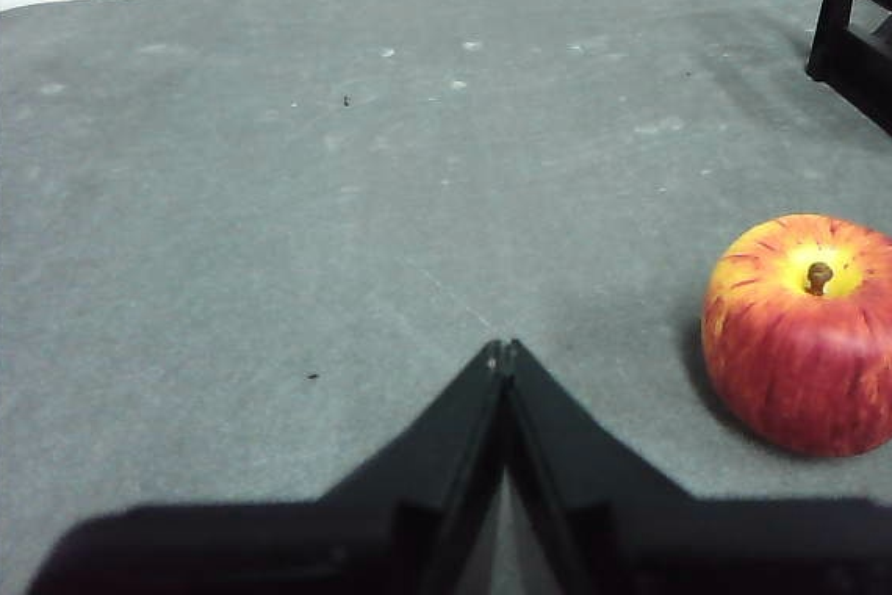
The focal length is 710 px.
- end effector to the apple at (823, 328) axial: 0.077 metres.
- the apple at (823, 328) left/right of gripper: Right.
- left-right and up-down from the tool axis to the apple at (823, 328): 0.092 metres to the right / 0.030 metres down.
